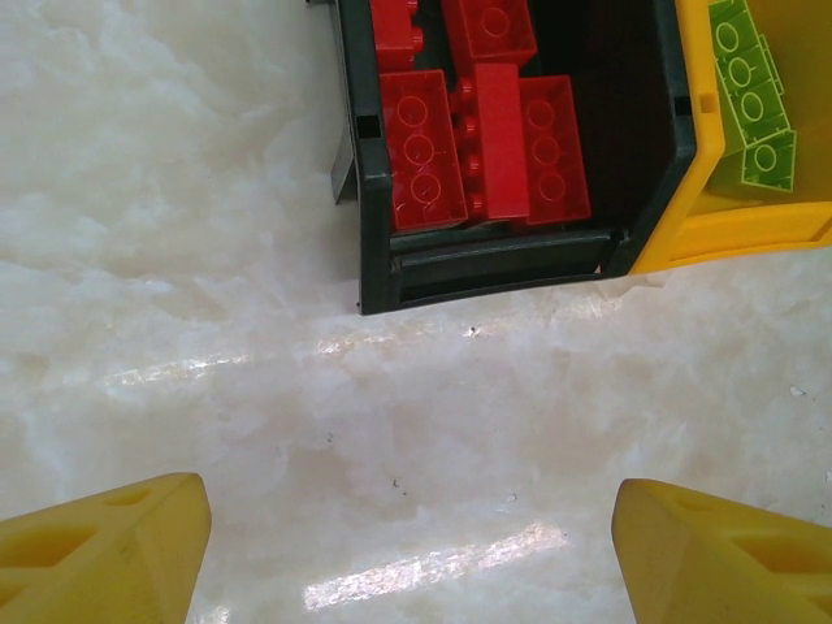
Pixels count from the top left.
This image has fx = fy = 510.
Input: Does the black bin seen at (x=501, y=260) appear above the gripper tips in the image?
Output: Yes.
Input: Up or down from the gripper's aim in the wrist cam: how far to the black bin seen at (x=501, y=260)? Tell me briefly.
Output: Approximately 0.1 inches up.
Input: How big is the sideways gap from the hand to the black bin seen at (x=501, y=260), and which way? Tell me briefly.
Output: Just about 1.4 inches right.
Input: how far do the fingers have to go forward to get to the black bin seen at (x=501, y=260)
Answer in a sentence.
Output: That'd be 4.8 inches.
